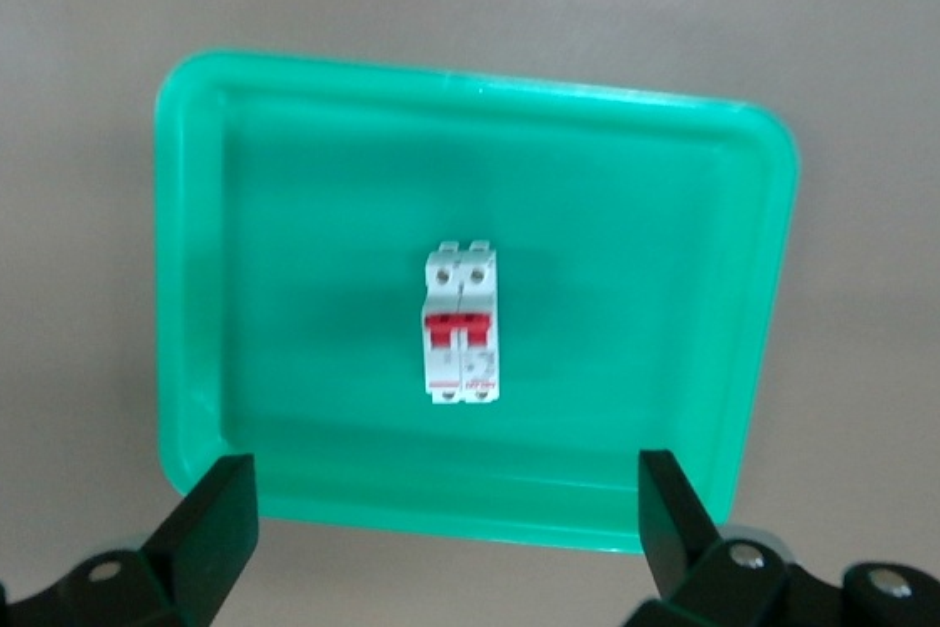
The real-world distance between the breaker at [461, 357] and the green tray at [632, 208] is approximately 12.8 cm.
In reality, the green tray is 32.9 cm wide.
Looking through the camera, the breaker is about 31.4 cm away.
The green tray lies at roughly 36.2 cm from the camera.
